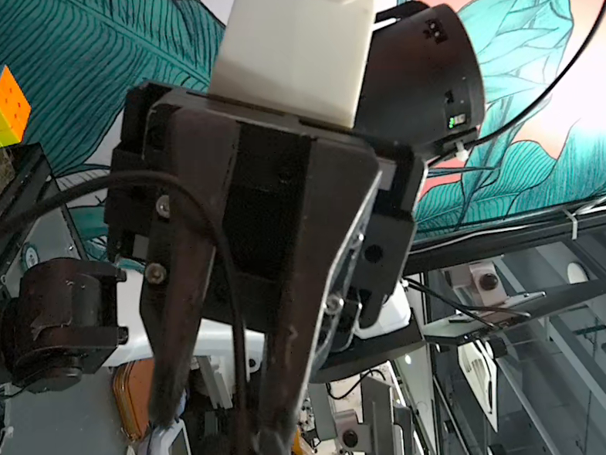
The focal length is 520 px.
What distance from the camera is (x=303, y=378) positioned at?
122mm

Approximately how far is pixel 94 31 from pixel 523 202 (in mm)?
637

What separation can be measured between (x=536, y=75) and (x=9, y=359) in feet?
2.213

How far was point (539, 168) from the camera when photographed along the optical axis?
0.776m

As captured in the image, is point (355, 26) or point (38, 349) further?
point (38, 349)

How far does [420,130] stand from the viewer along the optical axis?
0.238m

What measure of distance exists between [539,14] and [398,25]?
0.514 meters

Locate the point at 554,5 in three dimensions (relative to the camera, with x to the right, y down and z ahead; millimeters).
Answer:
(305, -260, 657)

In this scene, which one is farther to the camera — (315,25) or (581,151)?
(581,151)

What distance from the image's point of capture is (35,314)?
36.4cm

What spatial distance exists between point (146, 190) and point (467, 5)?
23.19 inches

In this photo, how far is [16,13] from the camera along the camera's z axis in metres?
0.567

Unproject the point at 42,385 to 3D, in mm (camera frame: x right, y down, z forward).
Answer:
(-192, 106, 373)

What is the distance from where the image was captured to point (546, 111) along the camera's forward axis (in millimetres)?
731

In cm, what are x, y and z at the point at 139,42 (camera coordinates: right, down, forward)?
(-20.5, -21.6, 60.5)

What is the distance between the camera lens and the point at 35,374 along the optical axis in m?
0.364

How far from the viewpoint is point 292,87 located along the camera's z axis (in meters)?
0.160

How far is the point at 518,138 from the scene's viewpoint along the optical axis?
0.746 meters

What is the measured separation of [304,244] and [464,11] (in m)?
0.605

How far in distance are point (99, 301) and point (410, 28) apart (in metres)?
0.292

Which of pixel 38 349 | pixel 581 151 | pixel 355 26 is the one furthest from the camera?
pixel 581 151

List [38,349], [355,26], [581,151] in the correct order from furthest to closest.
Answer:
[581,151] > [38,349] > [355,26]
